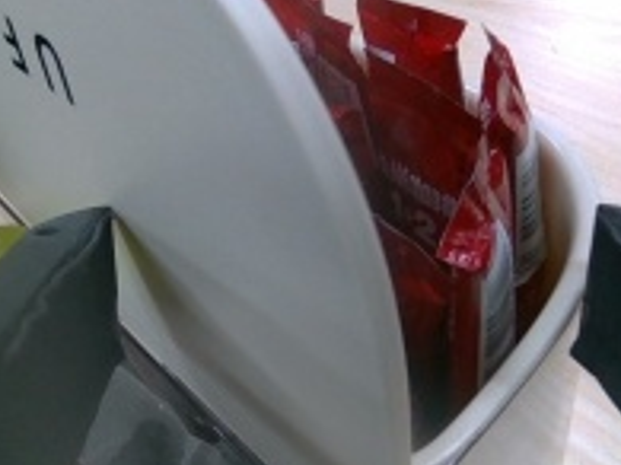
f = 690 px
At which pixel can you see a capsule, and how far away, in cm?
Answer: Capsule not found
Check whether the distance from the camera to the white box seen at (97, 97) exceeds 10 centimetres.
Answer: No
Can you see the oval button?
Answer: No
